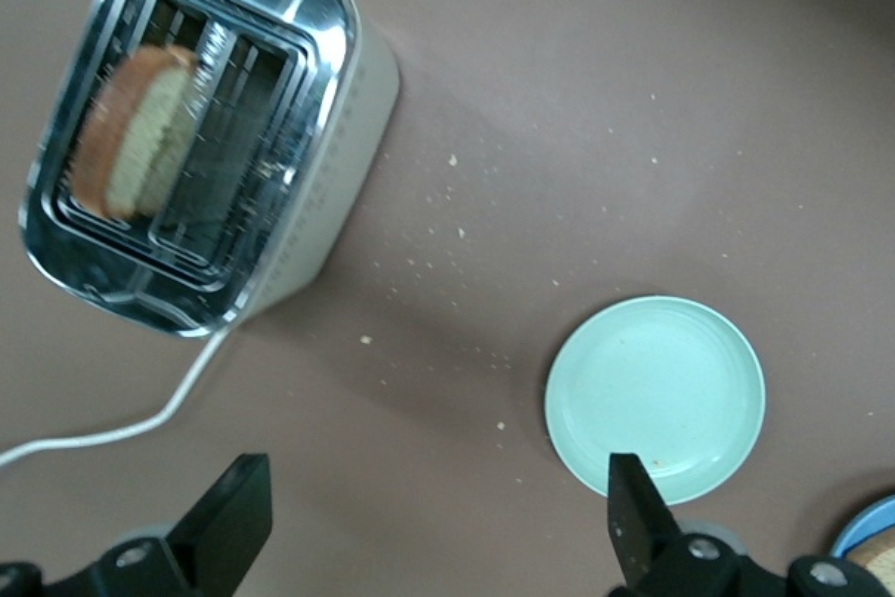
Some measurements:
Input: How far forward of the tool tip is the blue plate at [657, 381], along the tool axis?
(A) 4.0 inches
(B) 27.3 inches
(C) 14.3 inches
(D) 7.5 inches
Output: (C) 14.3 inches
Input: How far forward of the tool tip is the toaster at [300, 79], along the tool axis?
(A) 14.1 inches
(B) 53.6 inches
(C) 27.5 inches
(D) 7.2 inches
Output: (D) 7.2 inches
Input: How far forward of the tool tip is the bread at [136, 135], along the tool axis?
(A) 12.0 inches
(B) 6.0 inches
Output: (B) 6.0 inches
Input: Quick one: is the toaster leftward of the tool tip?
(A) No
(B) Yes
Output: (B) Yes
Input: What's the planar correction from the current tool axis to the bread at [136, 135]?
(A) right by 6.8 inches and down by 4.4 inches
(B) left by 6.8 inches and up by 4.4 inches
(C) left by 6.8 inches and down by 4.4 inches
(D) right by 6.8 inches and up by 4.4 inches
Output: (B) left by 6.8 inches and up by 4.4 inches
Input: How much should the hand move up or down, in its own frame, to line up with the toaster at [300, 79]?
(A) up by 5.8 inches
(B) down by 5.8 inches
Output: (A) up by 5.8 inches
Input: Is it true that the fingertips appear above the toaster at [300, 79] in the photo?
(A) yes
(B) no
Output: (B) no
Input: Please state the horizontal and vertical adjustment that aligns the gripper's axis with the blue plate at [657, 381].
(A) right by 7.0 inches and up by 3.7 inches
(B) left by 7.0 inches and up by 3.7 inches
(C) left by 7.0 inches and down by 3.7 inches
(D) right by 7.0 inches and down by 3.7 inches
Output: (D) right by 7.0 inches and down by 3.7 inches
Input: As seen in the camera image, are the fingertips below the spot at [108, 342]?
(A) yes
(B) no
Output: (A) yes
